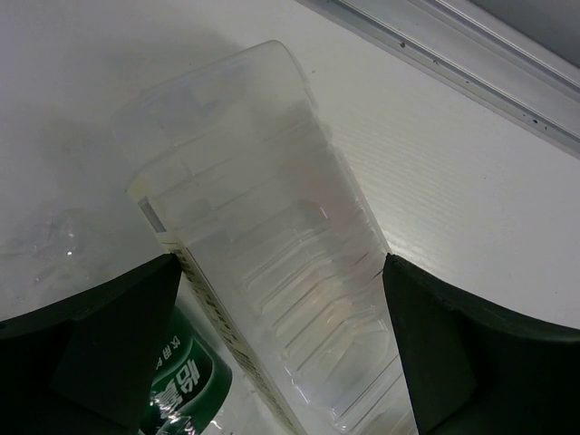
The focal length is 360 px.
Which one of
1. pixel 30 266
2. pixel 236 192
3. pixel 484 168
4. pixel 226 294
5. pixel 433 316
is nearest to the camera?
pixel 433 316

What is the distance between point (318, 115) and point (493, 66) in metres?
0.126

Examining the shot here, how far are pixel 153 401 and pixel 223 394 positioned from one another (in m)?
0.035

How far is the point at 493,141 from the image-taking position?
0.229 meters

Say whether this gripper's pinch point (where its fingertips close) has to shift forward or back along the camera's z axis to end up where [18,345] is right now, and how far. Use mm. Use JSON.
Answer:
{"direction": "back", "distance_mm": 85}

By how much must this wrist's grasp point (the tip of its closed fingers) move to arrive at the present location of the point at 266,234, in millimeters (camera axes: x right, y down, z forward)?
(-7, -10, 30)

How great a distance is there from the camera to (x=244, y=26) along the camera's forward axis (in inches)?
7.84

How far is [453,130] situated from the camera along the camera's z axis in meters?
0.224

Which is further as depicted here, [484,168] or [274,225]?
[484,168]

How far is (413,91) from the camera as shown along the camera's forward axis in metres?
0.217

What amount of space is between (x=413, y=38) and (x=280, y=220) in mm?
146

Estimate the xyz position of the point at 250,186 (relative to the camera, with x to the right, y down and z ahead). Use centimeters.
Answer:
(-2.2, -1.6, 18.3)

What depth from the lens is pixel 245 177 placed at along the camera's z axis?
0.602 ft

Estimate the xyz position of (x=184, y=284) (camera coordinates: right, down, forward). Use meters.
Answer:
(-0.067, 0.040, 0.216)

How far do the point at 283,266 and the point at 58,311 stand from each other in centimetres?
10.9

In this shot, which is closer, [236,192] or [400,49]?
[236,192]

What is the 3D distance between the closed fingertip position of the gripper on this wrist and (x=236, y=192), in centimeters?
4.7

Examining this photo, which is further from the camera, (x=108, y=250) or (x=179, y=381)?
(x=108, y=250)

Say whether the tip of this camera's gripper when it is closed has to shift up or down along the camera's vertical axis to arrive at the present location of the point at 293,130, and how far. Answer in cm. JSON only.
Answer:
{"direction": "up", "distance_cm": 6.9}

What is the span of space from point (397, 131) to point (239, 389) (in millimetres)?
194

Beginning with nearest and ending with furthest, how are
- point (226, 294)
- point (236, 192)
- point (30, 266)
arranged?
point (226, 294)
point (236, 192)
point (30, 266)

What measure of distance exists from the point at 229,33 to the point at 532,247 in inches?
9.50

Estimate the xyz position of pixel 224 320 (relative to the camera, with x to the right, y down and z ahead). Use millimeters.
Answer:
(-31, 46, 161)

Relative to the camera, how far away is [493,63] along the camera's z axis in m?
0.233

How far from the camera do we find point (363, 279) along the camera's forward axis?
210 mm

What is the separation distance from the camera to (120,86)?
0.195 meters

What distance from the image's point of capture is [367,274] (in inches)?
8.35
